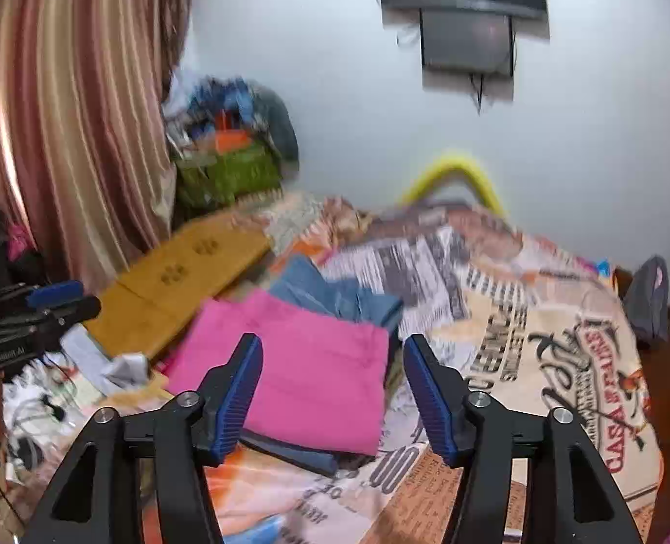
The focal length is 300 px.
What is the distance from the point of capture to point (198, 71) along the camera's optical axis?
5.125 ft

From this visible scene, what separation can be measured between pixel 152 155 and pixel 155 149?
39 mm

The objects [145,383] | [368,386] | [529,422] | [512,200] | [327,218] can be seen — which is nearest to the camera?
[529,422]

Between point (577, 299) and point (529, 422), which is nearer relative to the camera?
point (529, 422)

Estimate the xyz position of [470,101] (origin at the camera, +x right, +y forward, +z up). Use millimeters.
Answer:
(596, 1060, 738)

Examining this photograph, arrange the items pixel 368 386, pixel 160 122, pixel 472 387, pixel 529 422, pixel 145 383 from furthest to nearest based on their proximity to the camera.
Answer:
pixel 160 122 > pixel 145 383 > pixel 472 387 > pixel 368 386 > pixel 529 422

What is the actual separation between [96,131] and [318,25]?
1.26 metres

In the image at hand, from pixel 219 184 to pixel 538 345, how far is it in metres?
1.47

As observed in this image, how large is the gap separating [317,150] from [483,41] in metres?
1.03

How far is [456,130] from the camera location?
1165 millimetres

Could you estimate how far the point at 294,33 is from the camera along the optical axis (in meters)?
1.20

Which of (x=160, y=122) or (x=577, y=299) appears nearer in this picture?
(x=577, y=299)

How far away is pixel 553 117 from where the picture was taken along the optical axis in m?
0.90

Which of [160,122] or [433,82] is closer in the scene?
[433,82]

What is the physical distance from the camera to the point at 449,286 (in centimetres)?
51.6

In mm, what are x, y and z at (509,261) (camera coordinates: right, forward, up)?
(358, 543, 20)

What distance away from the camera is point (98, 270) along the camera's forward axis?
117.6 centimetres

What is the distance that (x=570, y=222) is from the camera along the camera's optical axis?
109.8 centimetres

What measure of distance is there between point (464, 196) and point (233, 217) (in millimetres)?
1036

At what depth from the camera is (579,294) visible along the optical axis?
434 mm

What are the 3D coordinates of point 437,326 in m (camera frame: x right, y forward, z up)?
(0.173, 0.480, -0.092)

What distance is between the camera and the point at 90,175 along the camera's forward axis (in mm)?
1066

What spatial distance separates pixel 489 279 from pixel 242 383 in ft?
1.77
